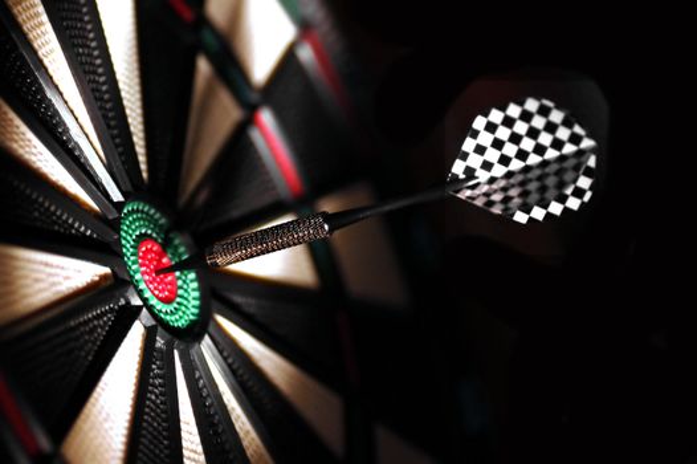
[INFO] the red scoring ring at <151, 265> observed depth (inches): 8.5
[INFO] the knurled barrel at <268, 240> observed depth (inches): 8.1
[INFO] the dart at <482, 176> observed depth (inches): 8.9
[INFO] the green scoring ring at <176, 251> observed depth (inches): 8.8
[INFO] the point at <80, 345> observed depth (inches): 7.6
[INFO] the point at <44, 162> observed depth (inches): 7.6
